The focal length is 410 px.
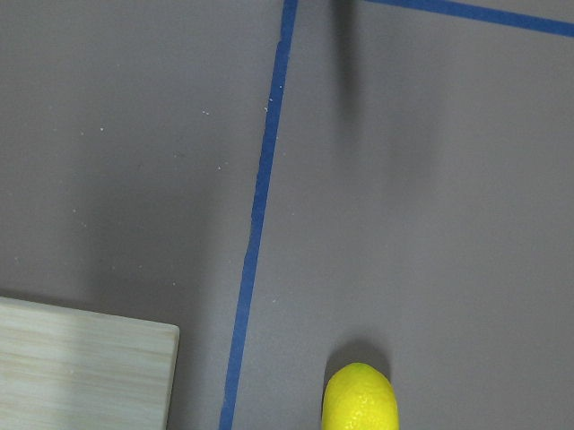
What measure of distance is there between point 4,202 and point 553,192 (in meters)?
0.417

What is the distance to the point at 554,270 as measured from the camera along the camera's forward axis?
1.048 ft

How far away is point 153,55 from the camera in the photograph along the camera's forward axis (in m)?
0.307

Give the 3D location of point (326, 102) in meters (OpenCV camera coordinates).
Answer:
(0.028, -0.083, 0.310)

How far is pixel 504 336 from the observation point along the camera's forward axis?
321mm

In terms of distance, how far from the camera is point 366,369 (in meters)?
0.302

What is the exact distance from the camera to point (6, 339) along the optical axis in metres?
0.303

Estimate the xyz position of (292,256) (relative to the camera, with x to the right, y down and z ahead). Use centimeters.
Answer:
(0.4, 3.3, 31.6)

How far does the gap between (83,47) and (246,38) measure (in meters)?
0.120

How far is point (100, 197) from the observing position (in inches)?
12.29

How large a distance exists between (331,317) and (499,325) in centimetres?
13.0

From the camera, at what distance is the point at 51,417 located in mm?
306

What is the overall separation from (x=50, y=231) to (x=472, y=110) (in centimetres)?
33.1

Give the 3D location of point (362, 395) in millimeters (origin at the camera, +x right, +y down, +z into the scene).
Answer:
(51, 124, 281)

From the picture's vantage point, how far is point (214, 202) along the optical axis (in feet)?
1.028

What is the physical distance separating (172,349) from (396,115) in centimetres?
24.2

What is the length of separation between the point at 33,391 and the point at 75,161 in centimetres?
17.3

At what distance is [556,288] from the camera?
320 mm
